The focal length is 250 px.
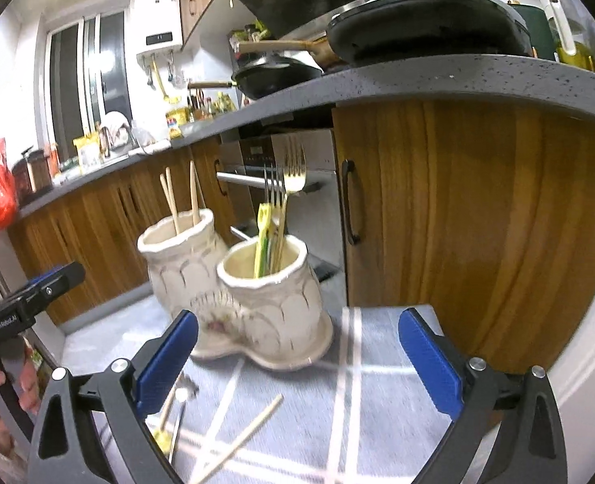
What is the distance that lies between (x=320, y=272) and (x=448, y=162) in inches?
15.12

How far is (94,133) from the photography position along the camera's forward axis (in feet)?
3.825

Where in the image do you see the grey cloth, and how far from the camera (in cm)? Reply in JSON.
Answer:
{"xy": [380, 404], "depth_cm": 18.1}

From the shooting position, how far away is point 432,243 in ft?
1.030

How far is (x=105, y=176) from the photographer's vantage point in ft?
3.077

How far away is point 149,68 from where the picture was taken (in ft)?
4.020

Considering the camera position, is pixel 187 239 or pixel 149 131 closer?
pixel 187 239

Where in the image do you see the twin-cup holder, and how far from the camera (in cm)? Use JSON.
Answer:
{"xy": [258, 302], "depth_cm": 18.8}

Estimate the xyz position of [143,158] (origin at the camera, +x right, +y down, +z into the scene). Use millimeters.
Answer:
(-763, -414, 1018)

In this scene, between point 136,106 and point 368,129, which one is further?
point 136,106

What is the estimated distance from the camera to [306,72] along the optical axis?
80.2 centimetres

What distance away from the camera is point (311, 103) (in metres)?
0.357

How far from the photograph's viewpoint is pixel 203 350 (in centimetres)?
24.2

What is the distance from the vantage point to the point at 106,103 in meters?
1.233

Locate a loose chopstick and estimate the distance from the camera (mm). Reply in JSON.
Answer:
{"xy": [240, 440], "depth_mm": 164}

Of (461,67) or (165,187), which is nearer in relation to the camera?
(461,67)

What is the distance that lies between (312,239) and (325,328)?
0.335 m

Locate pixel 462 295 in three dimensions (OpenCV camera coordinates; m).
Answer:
(0.234, 0.076, 0.294)

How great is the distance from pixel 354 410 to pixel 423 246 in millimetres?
245

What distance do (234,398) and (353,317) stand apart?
0.163 metres
